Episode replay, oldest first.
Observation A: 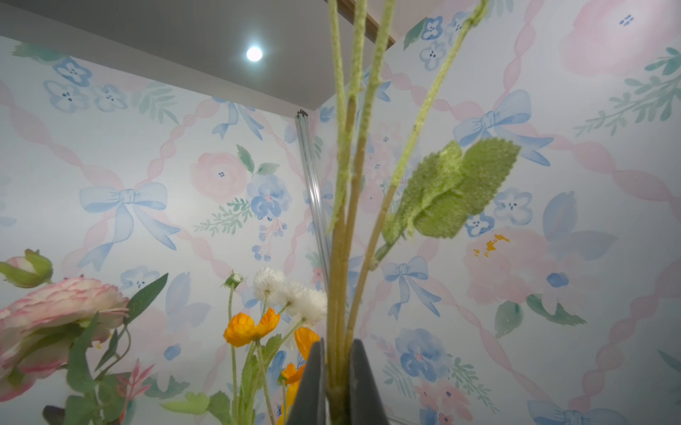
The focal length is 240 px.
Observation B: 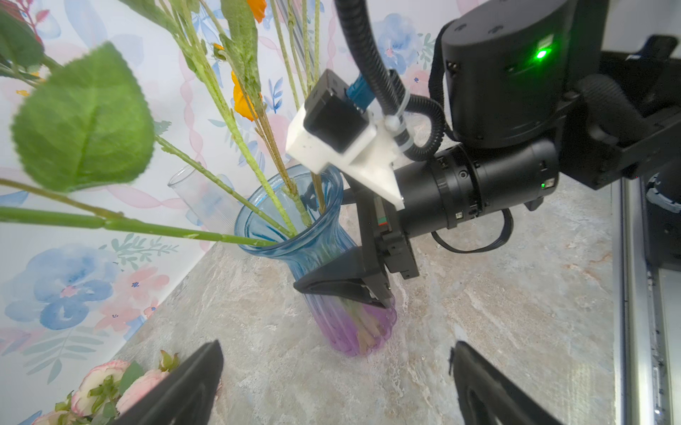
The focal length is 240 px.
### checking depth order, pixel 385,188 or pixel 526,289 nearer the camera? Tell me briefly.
Going with pixel 385,188.

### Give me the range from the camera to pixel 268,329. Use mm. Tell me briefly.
392 mm, roughly.

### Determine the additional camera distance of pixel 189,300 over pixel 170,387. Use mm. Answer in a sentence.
That's about 447 mm.

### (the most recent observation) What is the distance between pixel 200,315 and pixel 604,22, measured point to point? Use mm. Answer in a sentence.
They're about 601 mm apart.

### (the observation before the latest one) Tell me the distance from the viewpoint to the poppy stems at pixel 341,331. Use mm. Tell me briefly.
Somewhere near 93 mm.

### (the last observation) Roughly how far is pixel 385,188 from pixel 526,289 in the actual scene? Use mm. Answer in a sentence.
The distance is about 255 mm.

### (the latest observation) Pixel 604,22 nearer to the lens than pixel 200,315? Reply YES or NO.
YES

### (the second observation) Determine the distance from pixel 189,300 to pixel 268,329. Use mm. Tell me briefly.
Looks like 239 mm.

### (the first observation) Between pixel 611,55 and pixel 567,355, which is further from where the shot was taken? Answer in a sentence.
Pixel 567,355 is further.

